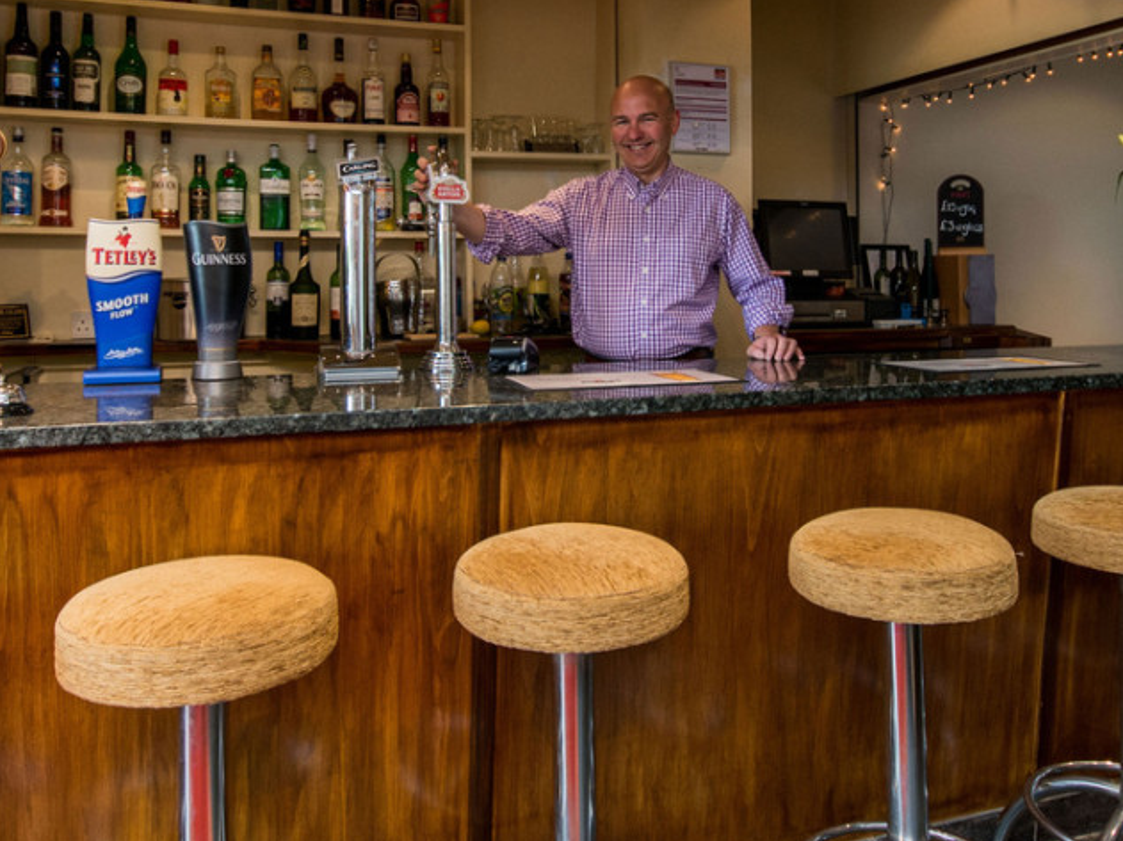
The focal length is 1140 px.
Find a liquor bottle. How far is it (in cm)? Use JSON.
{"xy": [303, 297], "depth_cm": 342.7}
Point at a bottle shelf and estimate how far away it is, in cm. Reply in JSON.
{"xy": [203, 15], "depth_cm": 330.8}
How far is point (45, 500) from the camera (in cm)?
158.4
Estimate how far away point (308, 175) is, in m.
3.468
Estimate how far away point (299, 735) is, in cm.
168.5
